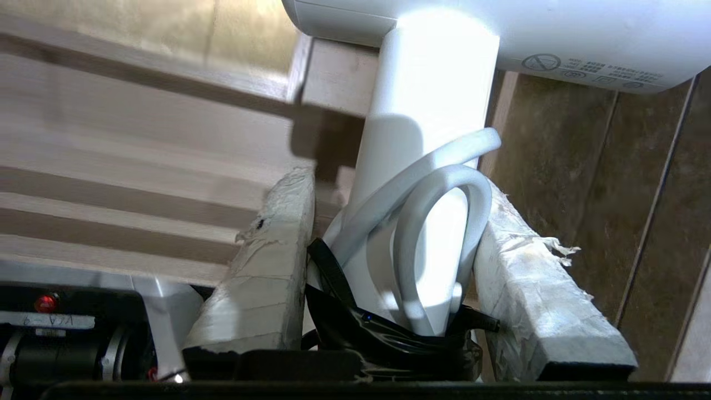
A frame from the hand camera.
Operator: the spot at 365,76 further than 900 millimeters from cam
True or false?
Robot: False
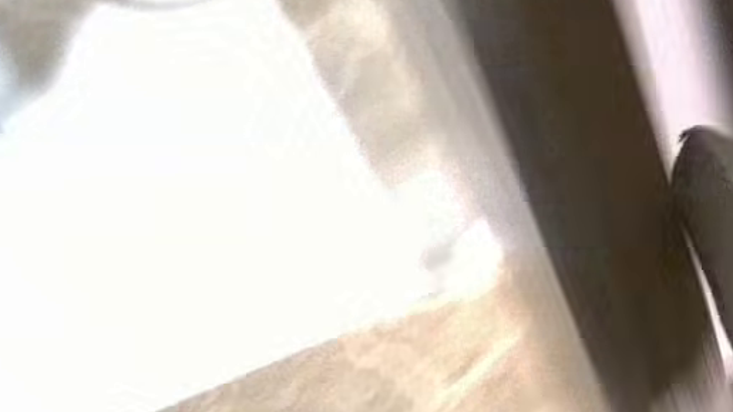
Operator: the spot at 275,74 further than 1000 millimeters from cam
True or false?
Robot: False
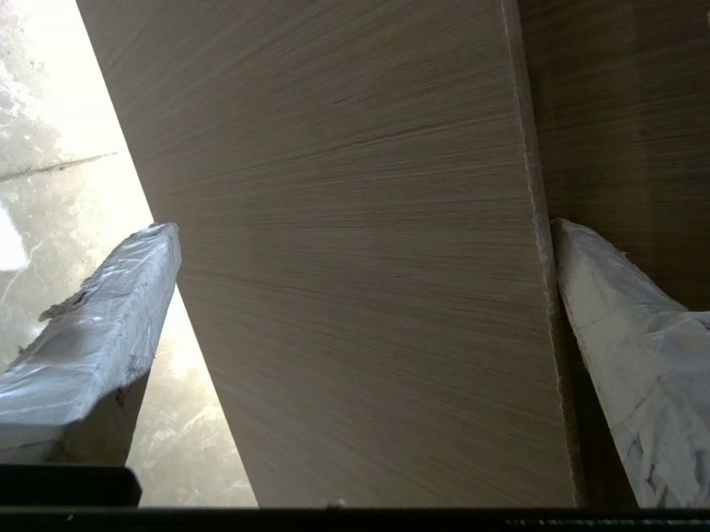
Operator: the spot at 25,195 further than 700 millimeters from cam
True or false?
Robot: False
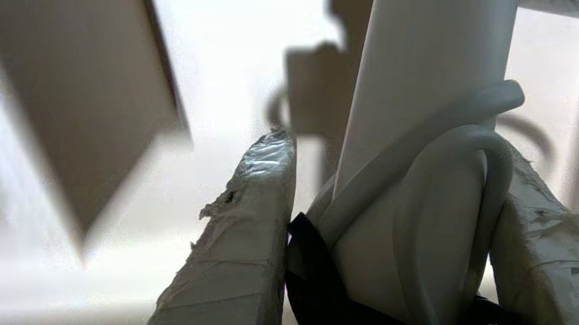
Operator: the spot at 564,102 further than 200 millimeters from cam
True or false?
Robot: True
